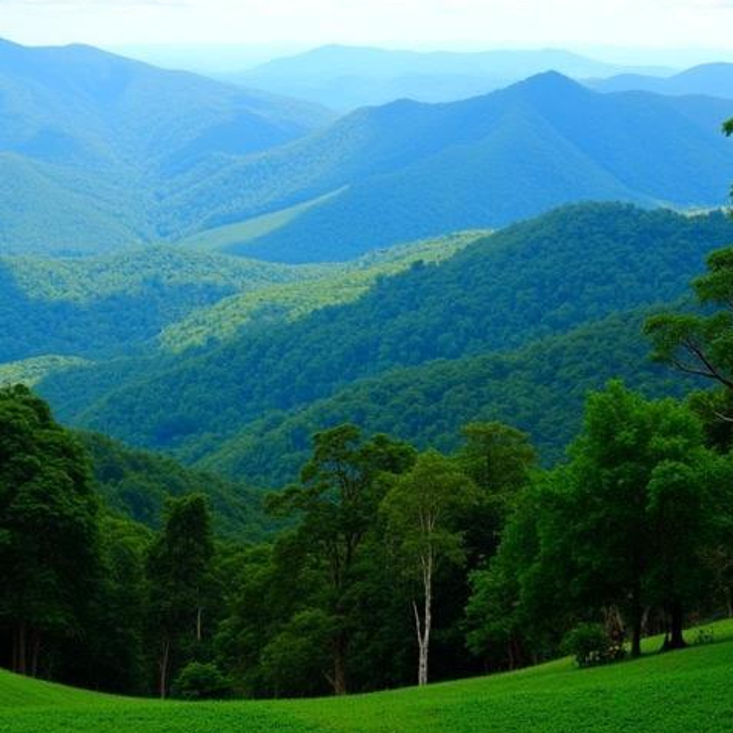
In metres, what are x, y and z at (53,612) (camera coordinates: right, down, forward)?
(-12.80, 9.96, 44.96)

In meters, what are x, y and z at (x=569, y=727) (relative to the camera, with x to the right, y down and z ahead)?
(3.83, 6.90, 22.33)

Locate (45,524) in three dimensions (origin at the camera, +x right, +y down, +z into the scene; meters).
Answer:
(-13.30, 6.51, 45.36)

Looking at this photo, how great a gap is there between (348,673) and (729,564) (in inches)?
700

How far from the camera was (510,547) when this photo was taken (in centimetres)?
3971

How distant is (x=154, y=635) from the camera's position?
63.2 metres

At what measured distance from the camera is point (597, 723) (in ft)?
73.6

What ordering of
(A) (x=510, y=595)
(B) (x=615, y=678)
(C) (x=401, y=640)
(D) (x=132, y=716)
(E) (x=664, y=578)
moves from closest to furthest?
(D) (x=132, y=716)
(B) (x=615, y=678)
(E) (x=664, y=578)
(A) (x=510, y=595)
(C) (x=401, y=640)

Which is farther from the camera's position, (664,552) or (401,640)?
(401,640)

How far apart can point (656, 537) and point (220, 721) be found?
16.3 m

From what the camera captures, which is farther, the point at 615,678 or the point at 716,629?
the point at 716,629

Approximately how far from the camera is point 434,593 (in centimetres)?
5403

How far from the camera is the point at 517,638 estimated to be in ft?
168

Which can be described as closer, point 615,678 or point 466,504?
point 615,678

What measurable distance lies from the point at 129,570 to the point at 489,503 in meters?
18.3

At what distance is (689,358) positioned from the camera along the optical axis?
32006 mm

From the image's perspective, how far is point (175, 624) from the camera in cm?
6381

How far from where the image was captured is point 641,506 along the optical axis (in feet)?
111

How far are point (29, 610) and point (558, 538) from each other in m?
22.3

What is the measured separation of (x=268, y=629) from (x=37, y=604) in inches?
505

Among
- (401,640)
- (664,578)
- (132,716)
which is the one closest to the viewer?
(132,716)

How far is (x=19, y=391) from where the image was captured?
54.4 meters

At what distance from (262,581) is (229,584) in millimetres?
10887
